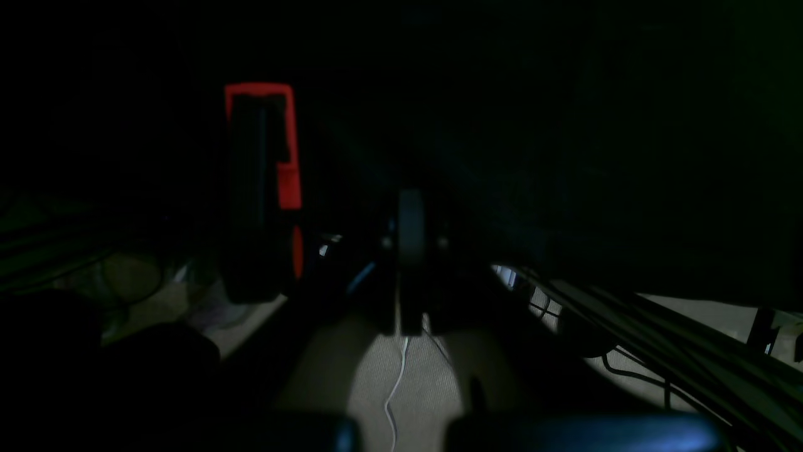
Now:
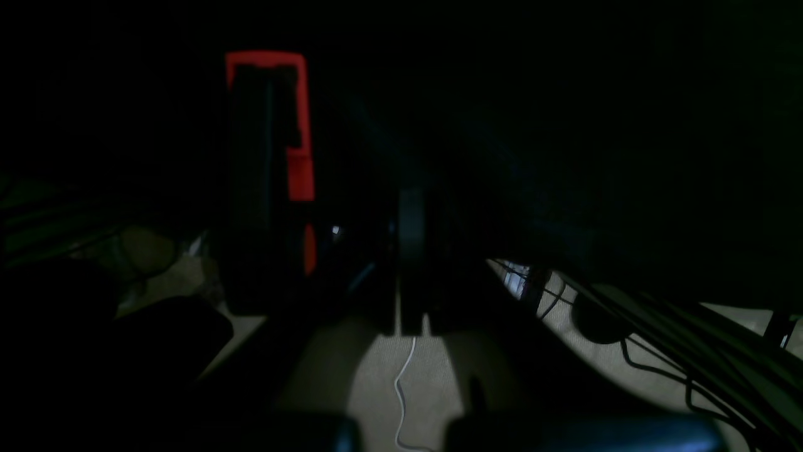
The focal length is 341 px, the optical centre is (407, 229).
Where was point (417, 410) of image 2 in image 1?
[409, 434]
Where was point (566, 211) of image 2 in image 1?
[523, 214]
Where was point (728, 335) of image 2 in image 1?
[695, 335]
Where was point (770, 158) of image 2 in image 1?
[693, 164]
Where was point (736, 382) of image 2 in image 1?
[706, 379]
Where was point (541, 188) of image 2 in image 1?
[499, 194]
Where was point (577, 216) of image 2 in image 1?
[532, 218]
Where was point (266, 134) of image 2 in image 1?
[260, 150]
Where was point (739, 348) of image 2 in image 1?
[706, 346]
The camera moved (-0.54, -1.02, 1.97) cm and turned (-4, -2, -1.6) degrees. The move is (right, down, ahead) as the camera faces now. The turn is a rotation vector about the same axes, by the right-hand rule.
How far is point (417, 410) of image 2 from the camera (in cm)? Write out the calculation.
In image 1: (409, 434)
Lens distortion: small
Without the rotation = (409, 434) rotated by (4, 2, 1.6) degrees = (415, 403)
Shift in y = 403 - 410 = -7 px, too small to triangulate
Depth by eye ≈ 99.2 cm
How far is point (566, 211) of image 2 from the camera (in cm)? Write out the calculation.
In image 1: (523, 214)
Lens distortion: small
Without the rotation = (523, 214) rotated by (4, 2, 1.6) degrees = (538, 193)
Shift in x = 538 - 566 = -28 px
Pixels from centre = 538 - 407 = 131 px
Depth = (focal length · move right - pixels from centre · move ahead) / shift = (341 · (-0.54) - 131 · 1.97) / (-28) = (-184.14 - 258.07) / (-28) = -442.21 / (-28) = 15.8 cm
